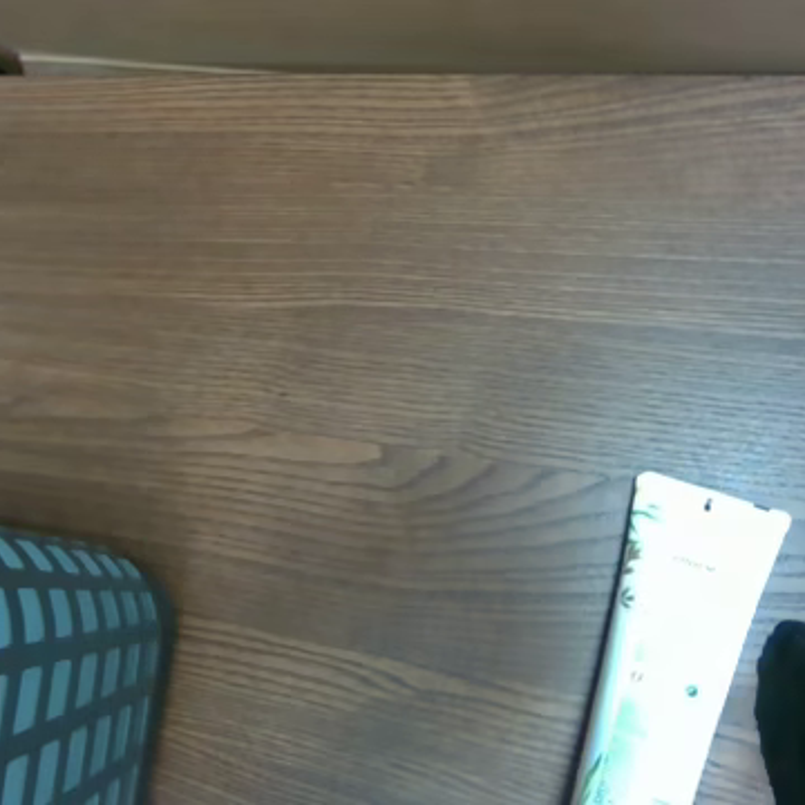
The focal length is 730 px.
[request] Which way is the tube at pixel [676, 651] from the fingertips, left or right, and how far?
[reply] 6.3in right
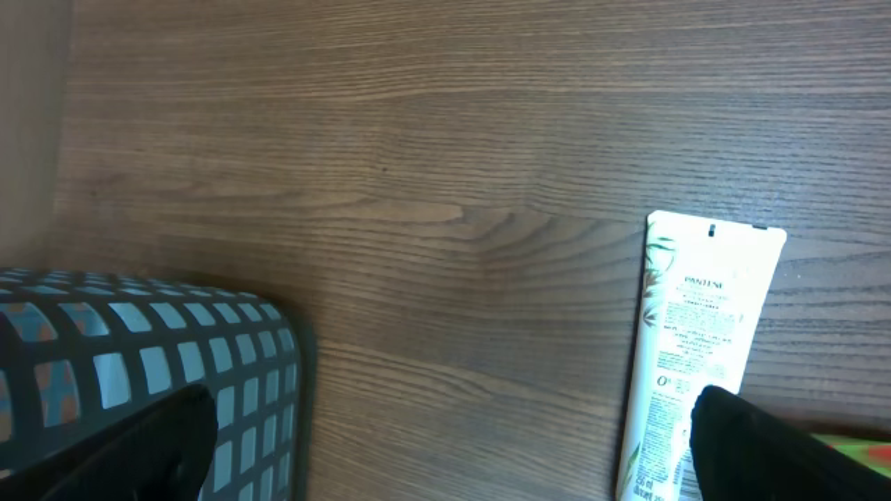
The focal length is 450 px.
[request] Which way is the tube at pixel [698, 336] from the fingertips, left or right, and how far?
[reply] 6.0in right
